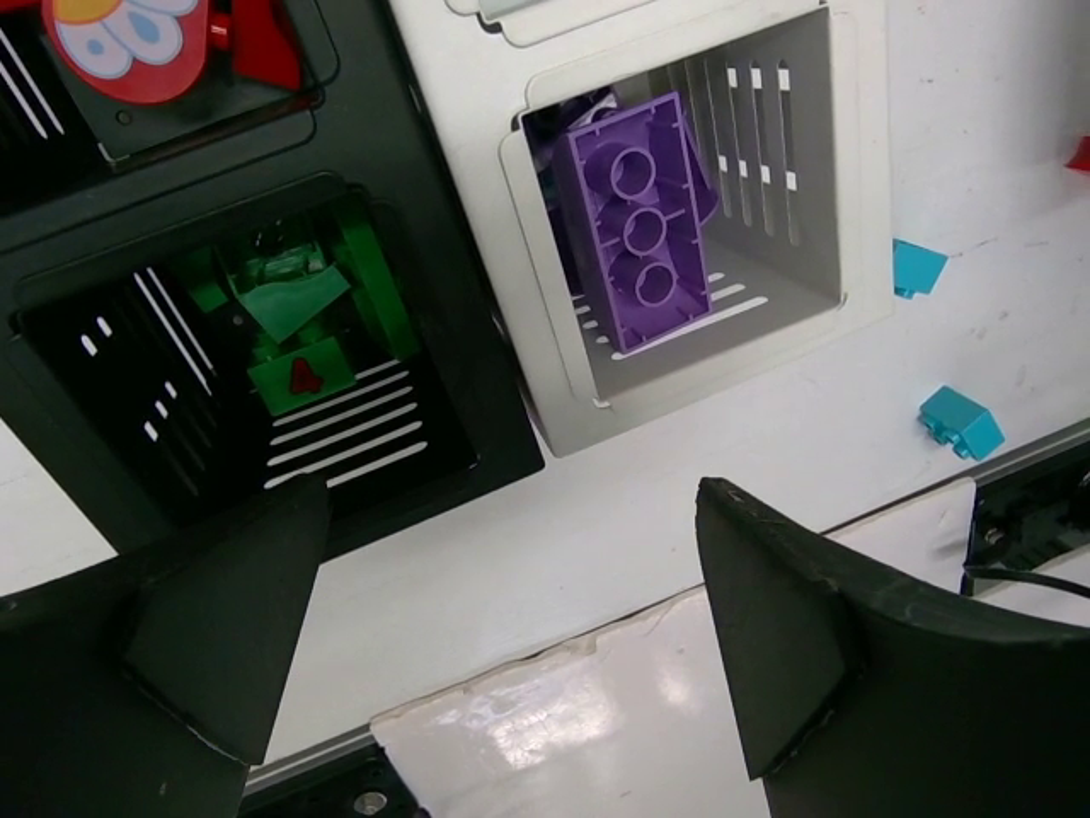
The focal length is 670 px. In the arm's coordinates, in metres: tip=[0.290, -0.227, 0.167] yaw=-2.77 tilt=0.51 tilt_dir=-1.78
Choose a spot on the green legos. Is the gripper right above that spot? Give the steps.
Green legos: pixel (293, 304)
Spot straight below the gripper: (481, 435)
Offset right in the picture ~ -0.045 m
Offset up in the picture ~ 0.016 m
Picture right, in the arm's axes = (cos(yaw), sin(yaw)) = (cos(-2.77), sin(-2.77)) = (-0.932, -0.363)
Picture up, in the arm's axes = (-sin(yaw), cos(yaw)) = (0.363, -0.932)
Move = offset right * picture right + offset up * picture up = -0.045 * (-0.932, -0.363) + 0.016 * (0.363, -0.932) = (0.048, 0.001) m
Goal = tip + move = (0.290, -0.227) + (0.048, 0.001) = (0.338, -0.226) m
Distance to move = sqrt(0.048**2 + 0.001**2) = 0.048 m
Lined up (within 0.02 m)? 0.048 >= 0.02, so no
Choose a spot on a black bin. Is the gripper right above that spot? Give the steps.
Black bin: pixel (103, 443)
Spot straight below the gripper: (481, 435)
Offset right in the picture ~ -0.086 m
Offset up in the picture ~ 0.010 m
Picture right, in the arm's axes = (cos(yaw), sin(yaw)) = (cos(-2.77), sin(-2.77)) = (-0.932, -0.363)
Picture up, in the arm's axes = (-sin(yaw), cos(yaw)) = (0.363, -0.932)
Move = offset right * picture right + offset up * picture up = -0.086 * (-0.932, -0.363) + 0.010 * (0.363, -0.932) = (0.084, 0.022) m
Goal = tip + move = (0.290, -0.227) + (0.084, 0.022) = (0.374, -0.205) m
Distance to move = sqrt(0.084**2 + 0.022**2) = 0.087 m
Lined up (within 0.02 m)? 0.087 >= 0.02, so no
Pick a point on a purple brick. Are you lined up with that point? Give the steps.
Purple brick: pixel (639, 224)
Spot straight below the gripper: (481, 435)
Offset right in the picture ~ 0.052 m
Offset up in the picture ~ 0.046 m
Picture right, in the arm's axes = (cos(yaw), sin(yaw)) = (cos(-2.77), sin(-2.77)) = (-0.932, -0.363)
Picture up, in the arm's axes = (-sin(yaw), cos(yaw)) = (0.363, -0.932)
Move = offset right * picture right + offset up * picture up = 0.052 * (-0.932, -0.363) + 0.046 * (0.363, -0.932) = (-0.032, -0.062) m
Goal = tip + move = (0.290, -0.227) + (-0.032, -0.062) = (0.258, -0.289) m
Distance to move = sqrt((-0.032)**2 + (-0.062)**2) = 0.070 m
Lined up (within 0.02 m)? 0.070 >= 0.02, so no
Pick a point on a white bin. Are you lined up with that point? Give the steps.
White bin: pixel (801, 171)
Spot straight below the gripper: (481, 435)
Offset right in the picture ~ 0.091 m
Offset up in the picture ~ 0.060 m
Picture right, in the arm's axes = (cos(yaw), sin(yaw)) = (cos(-2.77), sin(-2.77)) = (-0.932, -0.363)
Picture up, in the arm's axes = (-sin(yaw), cos(yaw)) = (0.363, -0.932)
Move = offset right * picture right + offset up * picture up = 0.091 * (-0.932, -0.363) + 0.060 * (0.363, -0.932) = (-0.063, -0.089) m
Goal = tip + move = (0.290, -0.227) + (-0.063, -0.089) = (0.227, -0.316) m
Distance to move = sqrt((-0.063)**2 + (-0.089)**2) = 0.109 m
Lined up (within 0.02 m)? 0.109 >= 0.02, so no
